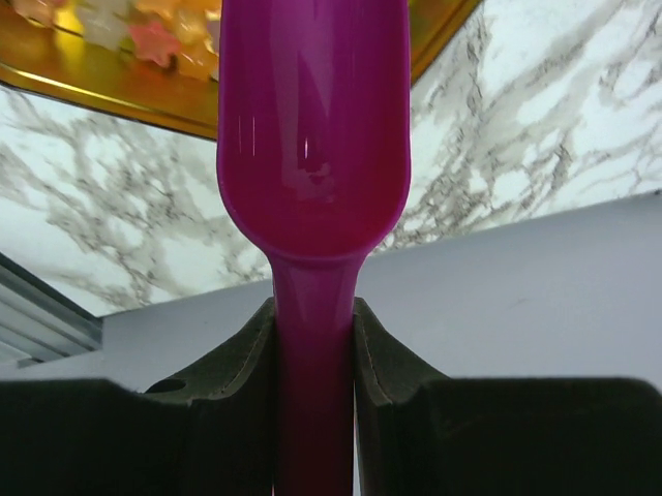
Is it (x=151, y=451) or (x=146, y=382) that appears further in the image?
(x=146, y=382)

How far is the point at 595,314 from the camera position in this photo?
17.86 inches

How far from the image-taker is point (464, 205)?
40.0cm

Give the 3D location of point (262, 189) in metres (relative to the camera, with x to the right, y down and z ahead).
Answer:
(-0.018, -0.015, 0.103)

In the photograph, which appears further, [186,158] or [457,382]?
[186,158]

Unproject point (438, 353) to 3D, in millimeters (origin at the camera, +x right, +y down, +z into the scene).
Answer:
(112, 111, 434)

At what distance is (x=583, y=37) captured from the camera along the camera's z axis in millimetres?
260

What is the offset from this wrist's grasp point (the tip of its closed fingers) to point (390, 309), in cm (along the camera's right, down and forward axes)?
(7.0, 4.7, 31.0)

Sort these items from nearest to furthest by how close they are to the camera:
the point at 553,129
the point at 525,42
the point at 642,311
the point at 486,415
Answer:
the point at 486,415 → the point at 525,42 → the point at 553,129 → the point at 642,311

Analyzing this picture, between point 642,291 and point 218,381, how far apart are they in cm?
54.7

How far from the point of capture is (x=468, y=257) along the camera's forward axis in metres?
0.49

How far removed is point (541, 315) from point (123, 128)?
1.453 feet

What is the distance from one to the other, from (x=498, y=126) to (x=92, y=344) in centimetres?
47.1

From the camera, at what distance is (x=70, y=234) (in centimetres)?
30.6

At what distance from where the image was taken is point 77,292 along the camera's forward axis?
373 mm

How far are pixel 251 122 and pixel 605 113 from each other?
0.34 meters

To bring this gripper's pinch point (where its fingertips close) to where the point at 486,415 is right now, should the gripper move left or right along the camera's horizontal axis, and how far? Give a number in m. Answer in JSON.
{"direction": "right", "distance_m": 0.018}

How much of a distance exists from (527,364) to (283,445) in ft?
1.27

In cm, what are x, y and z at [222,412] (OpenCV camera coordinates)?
(-1.7, 2.5, 6.2)

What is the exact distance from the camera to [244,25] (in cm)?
9.7

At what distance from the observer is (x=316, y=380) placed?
0.11 meters

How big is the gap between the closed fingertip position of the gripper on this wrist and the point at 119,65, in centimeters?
14.9

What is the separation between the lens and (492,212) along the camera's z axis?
0.42 m

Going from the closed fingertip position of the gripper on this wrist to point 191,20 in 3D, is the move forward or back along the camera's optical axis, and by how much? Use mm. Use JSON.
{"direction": "forward", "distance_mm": 40}

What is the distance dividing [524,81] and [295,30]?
0.796 feet

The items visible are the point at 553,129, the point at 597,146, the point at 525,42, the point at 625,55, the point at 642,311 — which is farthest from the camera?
the point at 642,311

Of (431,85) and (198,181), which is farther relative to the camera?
(198,181)
